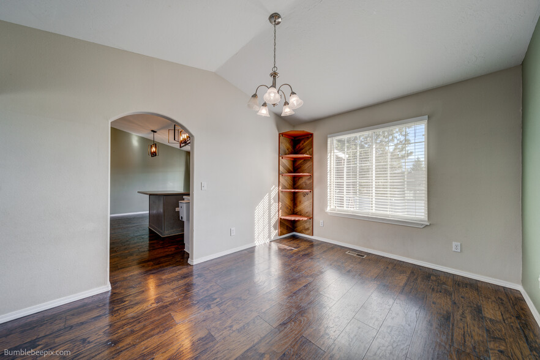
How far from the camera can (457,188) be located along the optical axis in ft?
8.33

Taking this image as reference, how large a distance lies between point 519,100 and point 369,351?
9.77 ft

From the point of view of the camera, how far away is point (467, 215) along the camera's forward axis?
2.47 metres

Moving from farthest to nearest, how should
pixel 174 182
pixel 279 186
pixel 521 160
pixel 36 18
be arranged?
pixel 174 182 → pixel 279 186 → pixel 521 160 → pixel 36 18

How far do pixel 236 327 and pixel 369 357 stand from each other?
981 mm

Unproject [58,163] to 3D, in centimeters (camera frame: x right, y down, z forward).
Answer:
(-204, -16, 195)

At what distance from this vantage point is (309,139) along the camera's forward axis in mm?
4145

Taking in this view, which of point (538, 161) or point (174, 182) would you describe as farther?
point (174, 182)

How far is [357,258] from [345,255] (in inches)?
7.4

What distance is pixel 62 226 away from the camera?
1984 mm

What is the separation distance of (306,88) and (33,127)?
311 cm

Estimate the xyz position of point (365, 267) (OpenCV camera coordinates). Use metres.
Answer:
(1.29, 1.19, 2.76)

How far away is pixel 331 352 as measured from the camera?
4.59 feet

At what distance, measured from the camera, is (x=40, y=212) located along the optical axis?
6.18ft

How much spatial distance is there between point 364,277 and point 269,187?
2.16 meters

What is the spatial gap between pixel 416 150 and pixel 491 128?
0.74m

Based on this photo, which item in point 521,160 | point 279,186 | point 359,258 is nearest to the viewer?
point 521,160

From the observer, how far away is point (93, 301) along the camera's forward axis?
2012mm

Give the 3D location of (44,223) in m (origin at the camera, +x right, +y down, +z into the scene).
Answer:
(-2.12, 0.40, 1.90)

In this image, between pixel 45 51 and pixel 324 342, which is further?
pixel 45 51

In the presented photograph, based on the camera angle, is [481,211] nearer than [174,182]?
Yes

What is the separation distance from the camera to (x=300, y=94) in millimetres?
3221

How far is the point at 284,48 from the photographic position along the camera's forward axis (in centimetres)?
242
